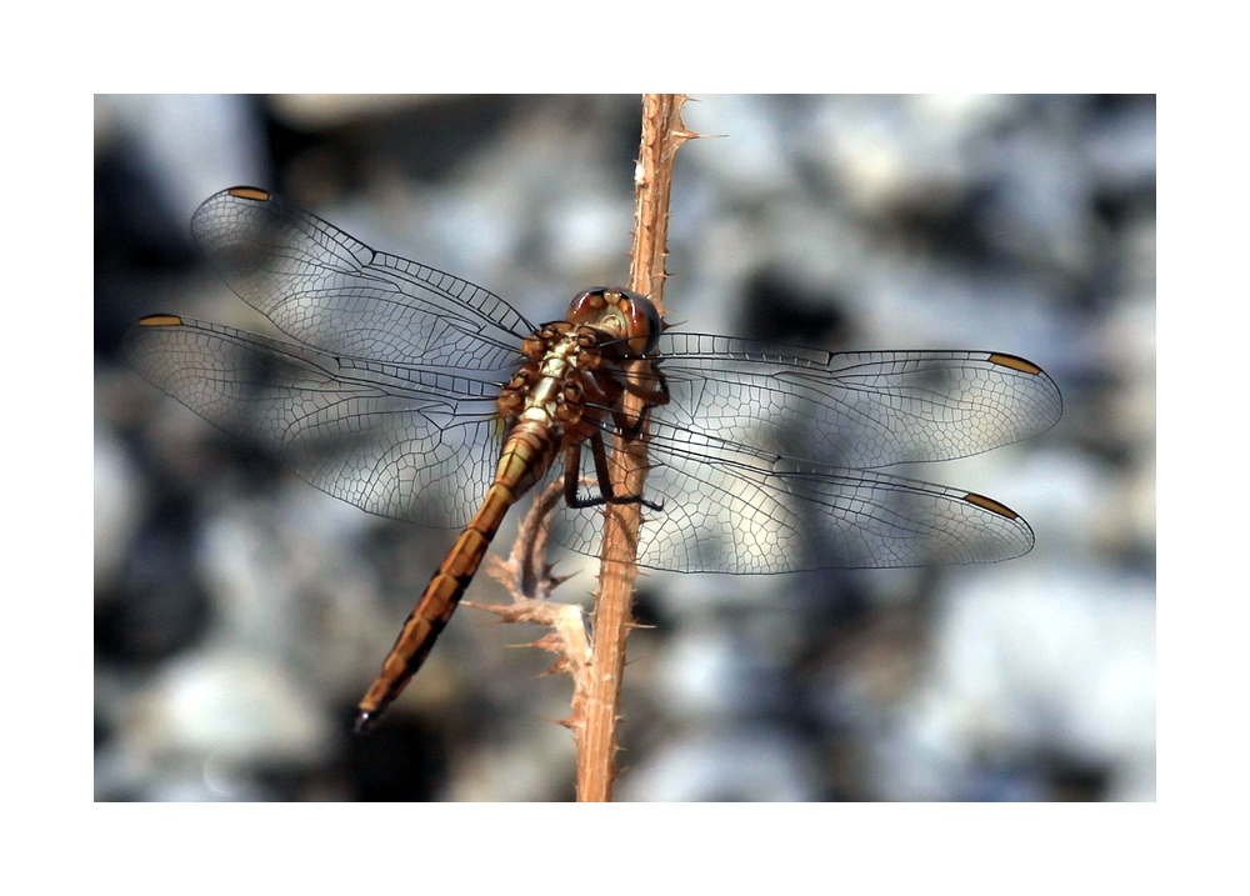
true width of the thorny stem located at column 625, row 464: 0.002 meters
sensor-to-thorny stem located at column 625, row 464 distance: 0.073 meters
